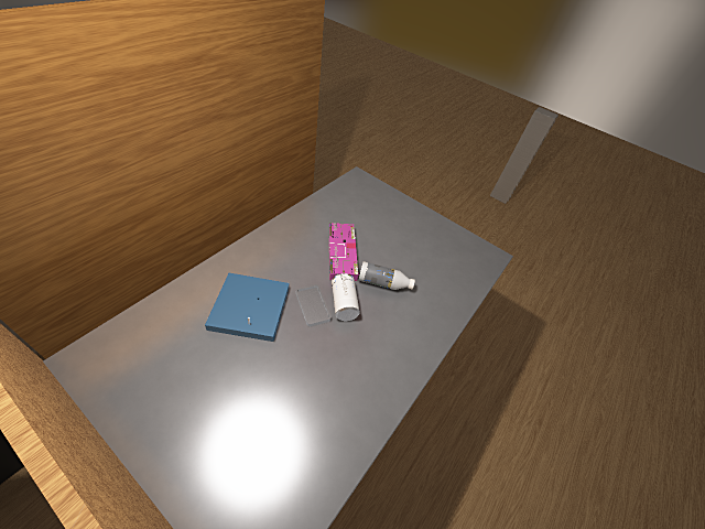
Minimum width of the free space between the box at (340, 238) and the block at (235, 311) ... 123 mm
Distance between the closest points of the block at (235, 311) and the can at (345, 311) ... 120 mm
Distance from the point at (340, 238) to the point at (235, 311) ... 403 mm
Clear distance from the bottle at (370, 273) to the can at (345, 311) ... 20 mm
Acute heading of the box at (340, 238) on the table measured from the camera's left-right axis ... 87°
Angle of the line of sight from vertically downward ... 42°
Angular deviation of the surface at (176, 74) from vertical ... 0°
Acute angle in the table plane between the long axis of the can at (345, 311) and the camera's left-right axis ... 82°
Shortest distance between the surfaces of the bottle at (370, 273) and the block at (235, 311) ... 203 mm
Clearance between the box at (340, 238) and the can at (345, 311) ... 20 mm
